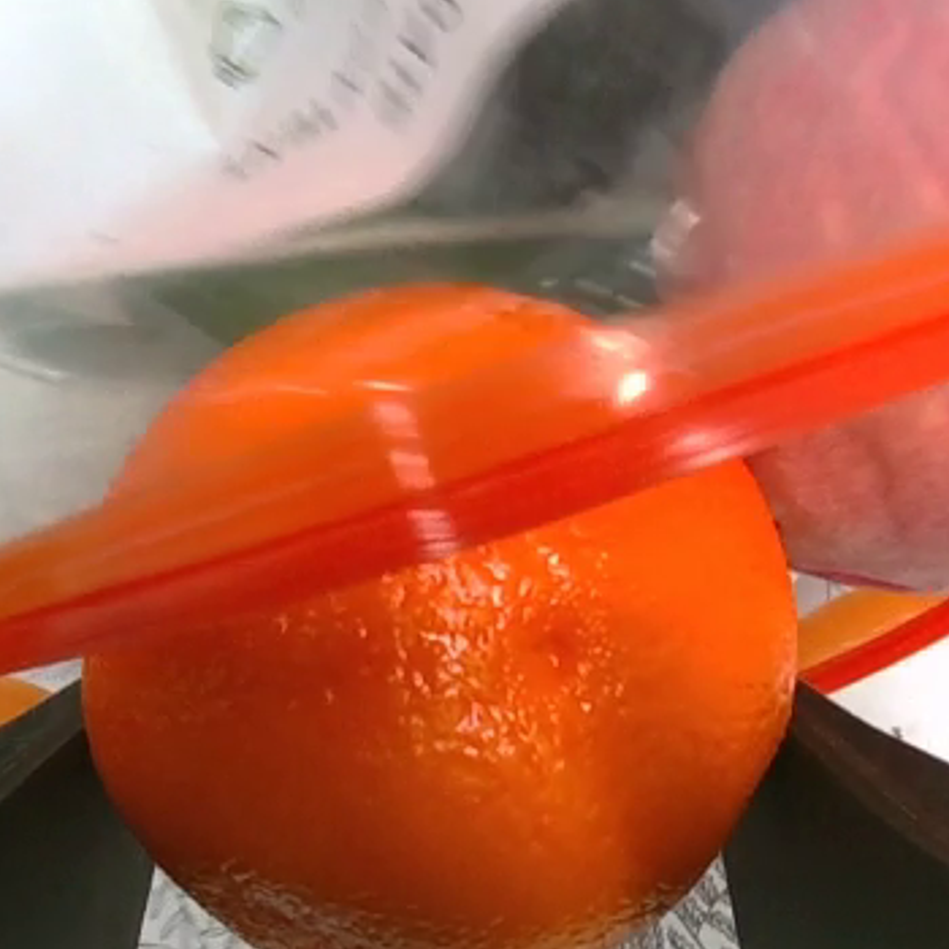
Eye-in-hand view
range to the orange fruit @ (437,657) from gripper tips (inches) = 2.3
